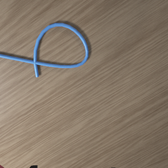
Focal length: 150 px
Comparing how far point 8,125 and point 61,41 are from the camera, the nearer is point 61,41.
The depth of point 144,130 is 34 centimetres.
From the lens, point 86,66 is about 26 centimetres away.
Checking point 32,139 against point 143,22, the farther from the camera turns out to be point 32,139.
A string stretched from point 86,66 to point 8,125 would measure 18 centimetres.
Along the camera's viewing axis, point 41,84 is 25 centimetres out.
